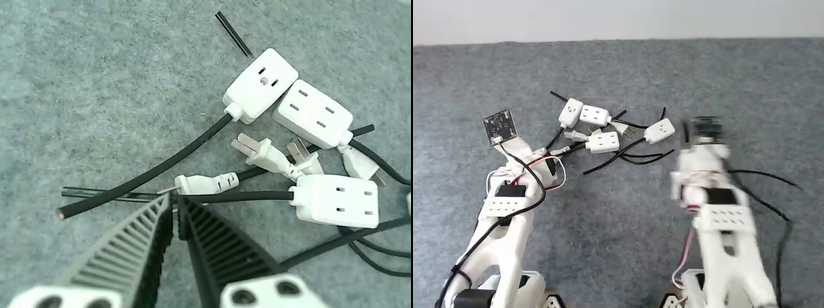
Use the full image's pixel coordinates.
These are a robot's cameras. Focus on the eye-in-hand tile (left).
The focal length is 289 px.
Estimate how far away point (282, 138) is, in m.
0.217
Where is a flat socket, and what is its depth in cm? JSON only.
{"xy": [335, 200], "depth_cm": 17.2}
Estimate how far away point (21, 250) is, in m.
0.147
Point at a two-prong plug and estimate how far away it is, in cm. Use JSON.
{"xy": [264, 153], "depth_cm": 18.0}
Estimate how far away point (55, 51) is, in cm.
18.6
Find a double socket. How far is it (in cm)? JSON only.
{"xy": [313, 115], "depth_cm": 20.2}
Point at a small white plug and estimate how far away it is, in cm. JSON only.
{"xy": [201, 184], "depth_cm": 17.4}
